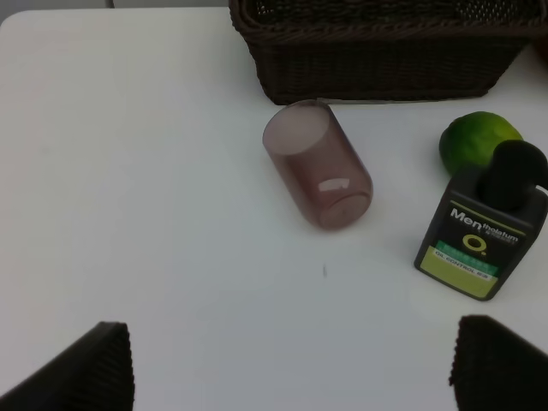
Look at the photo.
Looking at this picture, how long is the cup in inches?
4.4 inches.
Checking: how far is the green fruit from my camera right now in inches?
17.3 inches.
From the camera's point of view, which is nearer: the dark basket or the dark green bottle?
The dark green bottle.
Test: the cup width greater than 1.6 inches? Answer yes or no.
Yes.
